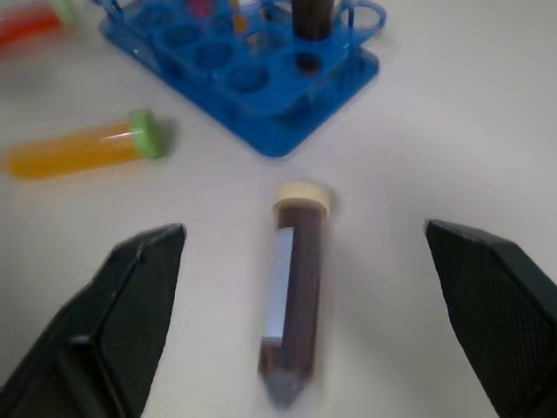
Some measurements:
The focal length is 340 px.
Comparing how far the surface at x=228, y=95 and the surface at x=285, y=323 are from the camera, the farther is the surface at x=228, y=95.
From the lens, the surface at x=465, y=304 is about 8 cm away.
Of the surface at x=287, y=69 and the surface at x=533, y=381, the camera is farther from the surface at x=287, y=69.
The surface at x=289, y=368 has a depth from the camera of 15 cm.
